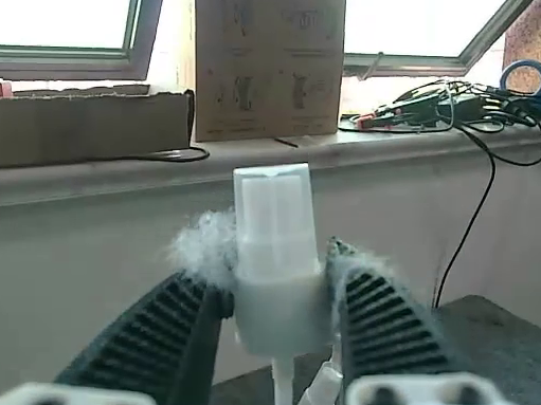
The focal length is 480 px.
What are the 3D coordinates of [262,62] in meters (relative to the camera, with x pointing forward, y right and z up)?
(0.475, -0.008, 0.140)

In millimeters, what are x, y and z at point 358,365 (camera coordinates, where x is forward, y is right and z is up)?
(92, 16, -31)

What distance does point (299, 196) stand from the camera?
11.9 centimetres

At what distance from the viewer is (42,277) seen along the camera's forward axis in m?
0.422

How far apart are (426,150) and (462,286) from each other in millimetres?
261

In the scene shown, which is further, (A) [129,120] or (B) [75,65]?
(B) [75,65]

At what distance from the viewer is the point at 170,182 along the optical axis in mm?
424

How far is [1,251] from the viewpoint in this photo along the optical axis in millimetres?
400

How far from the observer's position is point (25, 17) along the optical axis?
0.699m

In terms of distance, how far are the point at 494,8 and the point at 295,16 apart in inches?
31.16

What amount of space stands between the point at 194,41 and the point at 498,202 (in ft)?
1.628

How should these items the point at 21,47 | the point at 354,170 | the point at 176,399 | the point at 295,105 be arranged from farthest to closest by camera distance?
the point at 21,47 → the point at 354,170 → the point at 295,105 → the point at 176,399

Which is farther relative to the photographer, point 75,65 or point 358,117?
point 75,65

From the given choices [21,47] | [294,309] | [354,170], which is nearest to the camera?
[294,309]

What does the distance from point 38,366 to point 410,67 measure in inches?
36.23

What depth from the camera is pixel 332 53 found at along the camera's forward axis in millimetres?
509

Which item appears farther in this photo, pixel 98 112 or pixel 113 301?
pixel 113 301

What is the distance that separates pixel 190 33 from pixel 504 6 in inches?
34.92

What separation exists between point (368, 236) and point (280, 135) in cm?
18.9

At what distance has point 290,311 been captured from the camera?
0.386 ft

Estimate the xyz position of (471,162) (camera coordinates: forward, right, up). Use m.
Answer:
(0.642, 0.266, 0.054)

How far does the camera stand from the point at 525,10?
3.511ft

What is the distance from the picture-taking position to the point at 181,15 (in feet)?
1.548
